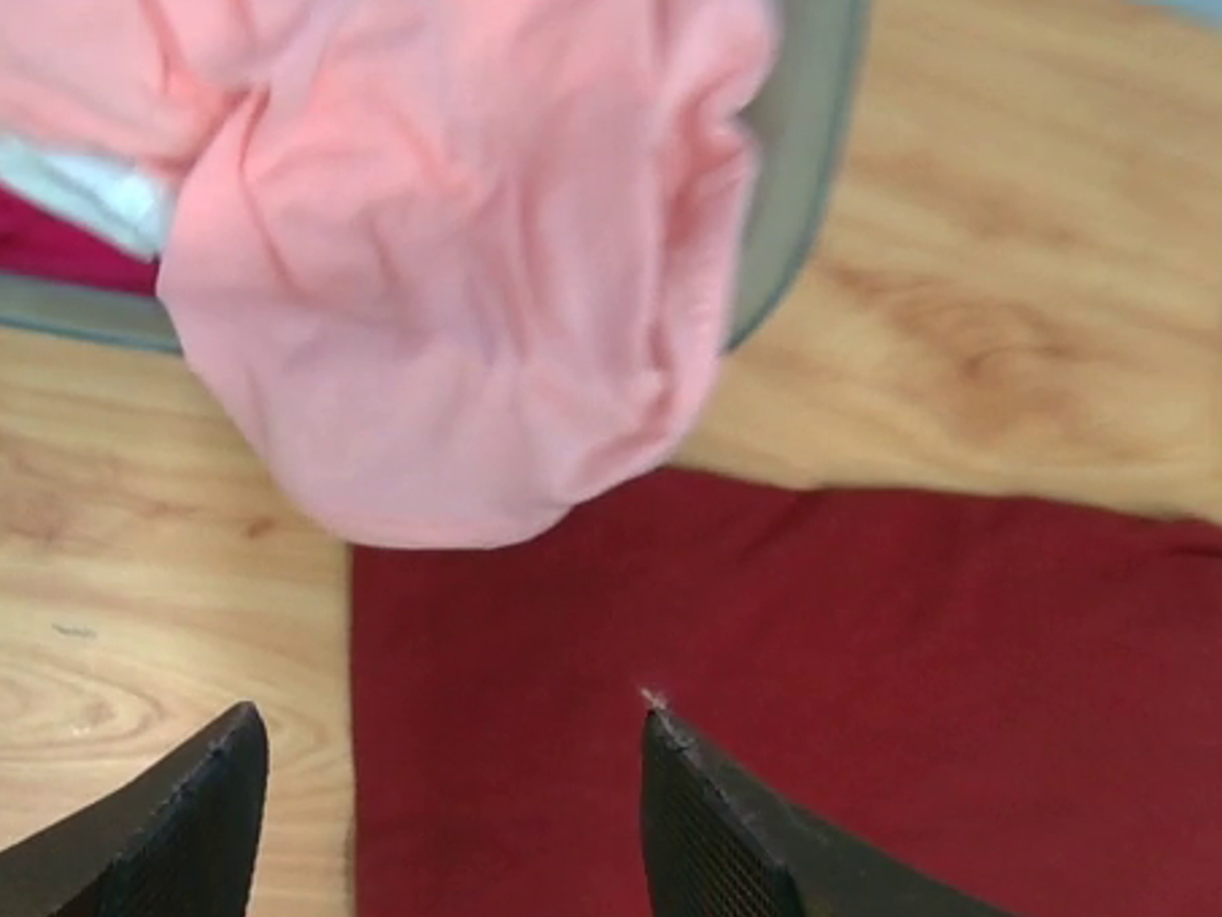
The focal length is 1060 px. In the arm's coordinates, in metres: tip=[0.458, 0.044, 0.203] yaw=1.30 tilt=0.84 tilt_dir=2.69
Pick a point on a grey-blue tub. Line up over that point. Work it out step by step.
Grey-blue tub: at (805, 103)
Going straight down, the gripper lands at: (330, 632)
Gap right in the image ≈ 0.124 m
Gap up in the image ≈ 0.153 m
Image right, in the arm's axes = (cos(yaw), sin(yaw)) = (cos(1.30), sin(1.30)) = (0.267, 0.964)
Image up, in the arm's axes = (-sin(yaw), cos(yaw)) = (-0.964, 0.267)
Move = gap right × image right + gap up × image up = 0.124 × (0.267, 0.964) + 0.153 × (-0.964, 0.267) = (-0.114, 0.160) m
Goal = tip + move = (0.458, 0.044) + (-0.114, 0.160) = (0.344, 0.204) m
Length of the move = √((-0.114)² + 0.160²) = 0.196 m
Lined up before moving (within 0.02 m)? 0.196 ≥ 0.02, so no
